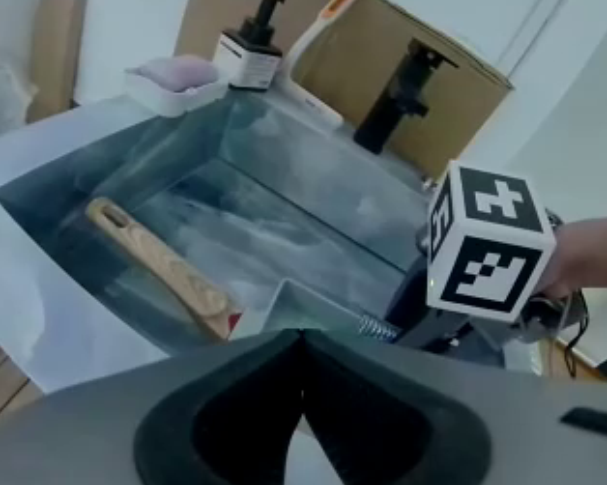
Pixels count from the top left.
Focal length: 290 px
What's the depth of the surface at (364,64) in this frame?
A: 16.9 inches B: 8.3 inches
A
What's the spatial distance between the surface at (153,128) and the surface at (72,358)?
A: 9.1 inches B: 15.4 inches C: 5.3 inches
A
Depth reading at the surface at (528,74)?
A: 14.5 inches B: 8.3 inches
A
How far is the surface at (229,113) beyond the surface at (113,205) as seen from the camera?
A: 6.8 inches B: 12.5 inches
A
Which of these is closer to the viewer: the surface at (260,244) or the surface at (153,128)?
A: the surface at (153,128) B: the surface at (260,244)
A
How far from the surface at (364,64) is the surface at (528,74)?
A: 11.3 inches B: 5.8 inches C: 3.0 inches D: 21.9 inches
A
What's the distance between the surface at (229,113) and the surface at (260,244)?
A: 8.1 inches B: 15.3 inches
A
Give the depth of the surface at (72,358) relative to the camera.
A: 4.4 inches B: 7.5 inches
A
